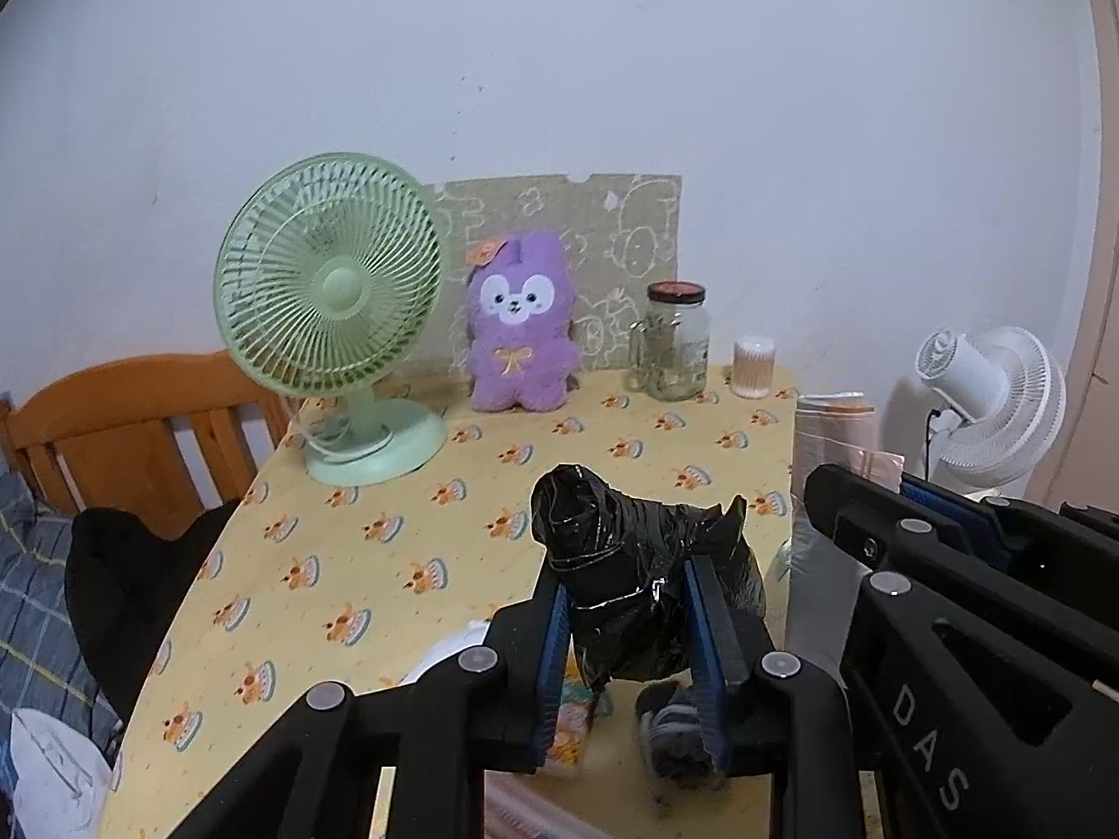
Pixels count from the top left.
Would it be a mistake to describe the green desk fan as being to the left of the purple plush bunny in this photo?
no
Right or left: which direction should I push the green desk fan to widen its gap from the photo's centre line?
left
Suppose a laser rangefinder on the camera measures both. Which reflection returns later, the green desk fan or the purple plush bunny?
the purple plush bunny
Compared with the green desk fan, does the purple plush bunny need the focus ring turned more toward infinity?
yes
